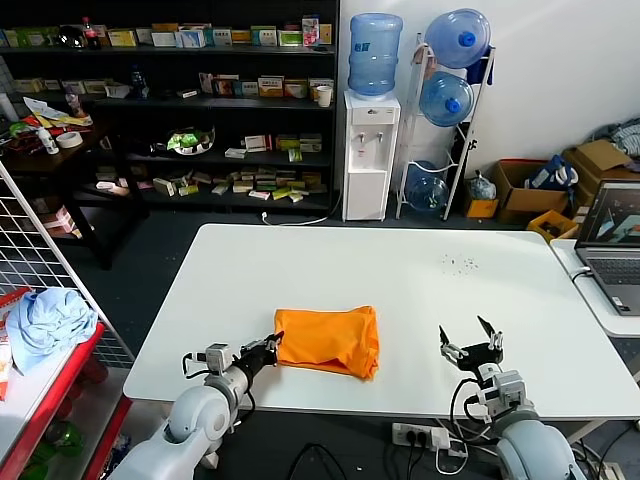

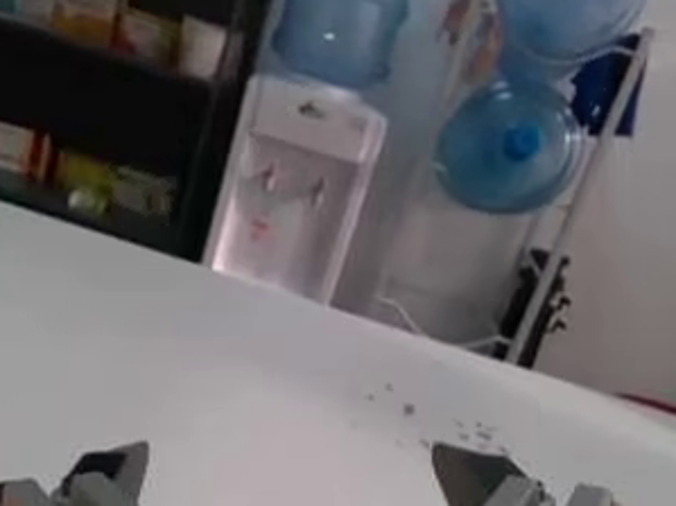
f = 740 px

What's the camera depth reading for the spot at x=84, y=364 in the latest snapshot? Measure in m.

0.45 metres

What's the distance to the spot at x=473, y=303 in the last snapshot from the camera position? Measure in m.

2.04 metres

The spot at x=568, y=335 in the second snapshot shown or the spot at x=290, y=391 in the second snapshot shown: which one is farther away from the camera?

The spot at x=568, y=335 in the second snapshot shown

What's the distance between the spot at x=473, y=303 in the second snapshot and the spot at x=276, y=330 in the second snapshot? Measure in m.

1.51 metres

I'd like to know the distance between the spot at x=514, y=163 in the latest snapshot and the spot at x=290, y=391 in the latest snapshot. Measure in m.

1.07 metres

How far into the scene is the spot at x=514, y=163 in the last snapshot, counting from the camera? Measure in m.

1.47 metres

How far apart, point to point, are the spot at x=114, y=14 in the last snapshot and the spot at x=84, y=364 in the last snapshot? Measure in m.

1.50 metres

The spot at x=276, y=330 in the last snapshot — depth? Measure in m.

0.59 metres

